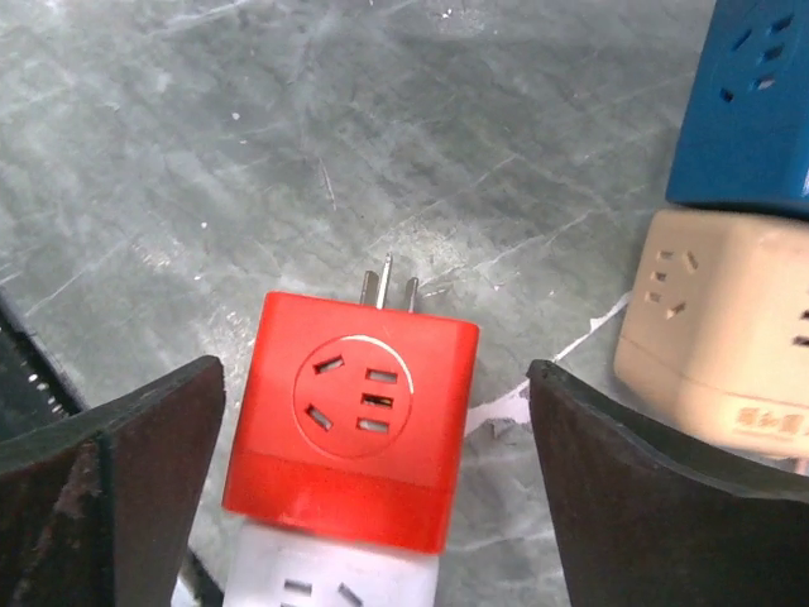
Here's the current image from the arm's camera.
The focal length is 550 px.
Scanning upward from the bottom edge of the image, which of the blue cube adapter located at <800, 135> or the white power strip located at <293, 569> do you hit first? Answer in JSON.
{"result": "the white power strip"}
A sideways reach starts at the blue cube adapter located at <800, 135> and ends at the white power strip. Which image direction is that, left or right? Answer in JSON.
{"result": "left"}
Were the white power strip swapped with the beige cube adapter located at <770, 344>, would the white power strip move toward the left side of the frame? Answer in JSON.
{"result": "no"}
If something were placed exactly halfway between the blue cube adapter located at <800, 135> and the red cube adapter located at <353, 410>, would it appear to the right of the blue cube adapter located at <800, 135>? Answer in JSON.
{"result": "no"}
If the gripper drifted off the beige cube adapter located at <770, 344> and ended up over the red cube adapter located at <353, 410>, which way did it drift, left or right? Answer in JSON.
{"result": "left"}
